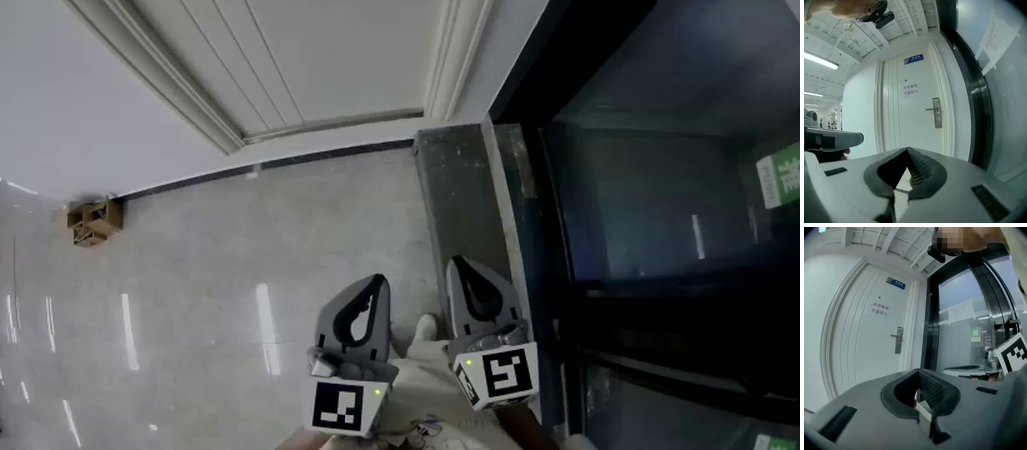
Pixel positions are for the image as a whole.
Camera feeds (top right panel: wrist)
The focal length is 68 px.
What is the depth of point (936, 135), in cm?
69.6
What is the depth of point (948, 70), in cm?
63.1
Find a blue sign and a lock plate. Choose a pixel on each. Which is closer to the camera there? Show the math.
Blue sign: at (912, 58), depth ≈ 83.9 cm
Lock plate: at (936, 113), depth ≈ 70.8 cm
Compare the depths: 70.8 < 83.9
Closer: lock plate
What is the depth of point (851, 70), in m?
1.445
